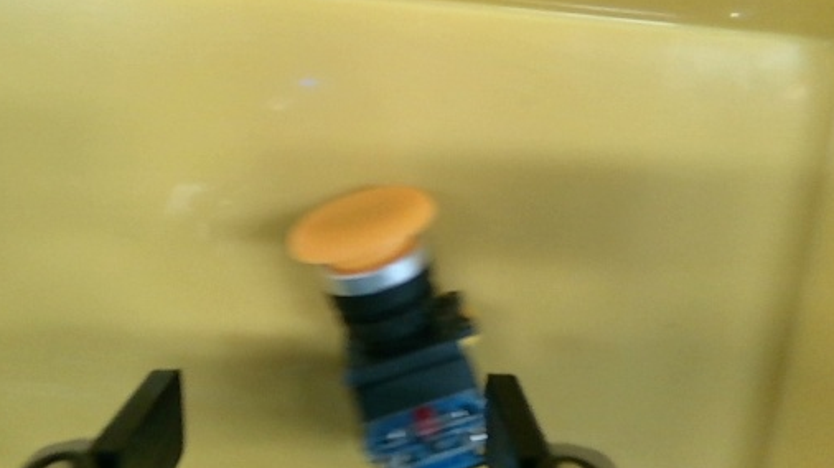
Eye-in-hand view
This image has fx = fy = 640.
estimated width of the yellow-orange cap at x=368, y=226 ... 4.0 centimeters.
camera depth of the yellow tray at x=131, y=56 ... 17.5 centimeters.
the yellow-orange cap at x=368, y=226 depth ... 16.6 centimeters.
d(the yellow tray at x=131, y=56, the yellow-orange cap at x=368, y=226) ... 8.0 centimeters.
